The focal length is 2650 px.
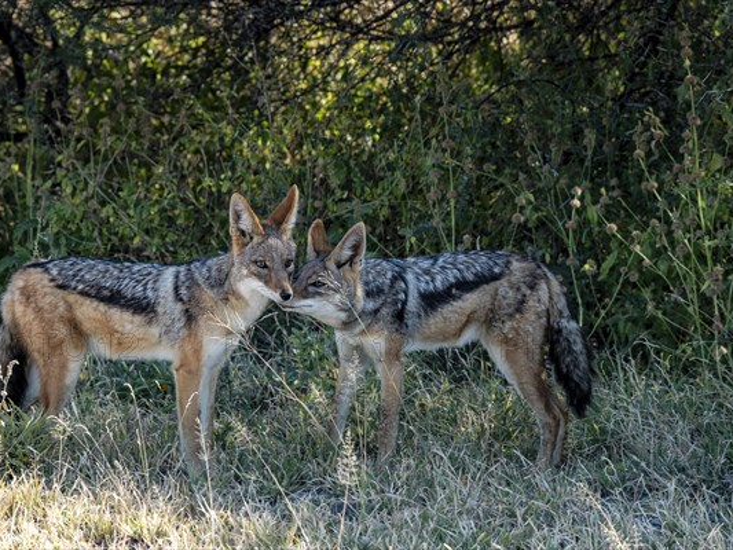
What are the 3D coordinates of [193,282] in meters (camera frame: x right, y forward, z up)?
(-0.94, 14.33, -0.04)

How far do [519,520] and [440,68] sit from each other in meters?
5.99

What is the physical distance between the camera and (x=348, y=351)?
1426 cm

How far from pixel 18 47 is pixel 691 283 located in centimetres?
688

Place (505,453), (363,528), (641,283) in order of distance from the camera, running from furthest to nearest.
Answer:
(641,283)
(505,453)
(363,528)

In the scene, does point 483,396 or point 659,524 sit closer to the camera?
point 659,524

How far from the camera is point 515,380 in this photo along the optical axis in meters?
14.0

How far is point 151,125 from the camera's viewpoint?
19.1m

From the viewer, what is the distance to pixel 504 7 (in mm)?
18393

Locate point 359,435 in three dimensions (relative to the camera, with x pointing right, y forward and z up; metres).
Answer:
(-0.04, 13.78, -0.83)

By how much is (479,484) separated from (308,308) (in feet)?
5.56

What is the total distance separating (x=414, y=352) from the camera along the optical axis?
16.5 metres

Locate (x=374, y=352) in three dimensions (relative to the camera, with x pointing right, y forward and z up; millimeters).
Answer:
(44, 13969, -410)

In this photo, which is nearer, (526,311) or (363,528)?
(363,528)

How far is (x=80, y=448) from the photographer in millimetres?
13270

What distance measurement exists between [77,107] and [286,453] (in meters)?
6.26

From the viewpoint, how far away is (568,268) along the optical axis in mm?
16956

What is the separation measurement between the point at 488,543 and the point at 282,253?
3.26m

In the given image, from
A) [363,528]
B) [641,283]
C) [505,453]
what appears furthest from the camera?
[641,283]

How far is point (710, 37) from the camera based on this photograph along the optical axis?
16724mm

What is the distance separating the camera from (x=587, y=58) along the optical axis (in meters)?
18.0

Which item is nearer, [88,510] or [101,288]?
[88,510]

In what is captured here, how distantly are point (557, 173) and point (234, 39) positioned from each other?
3809mm
